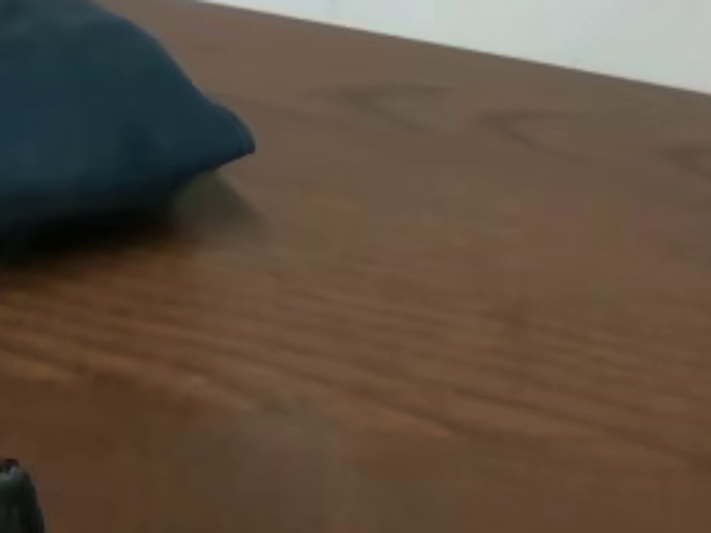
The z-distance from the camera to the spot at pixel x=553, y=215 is 0.449 meters.
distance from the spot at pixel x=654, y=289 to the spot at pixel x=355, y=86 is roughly 0.220 meters
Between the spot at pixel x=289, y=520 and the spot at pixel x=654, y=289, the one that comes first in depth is the spot at pixel x=289, y=520.
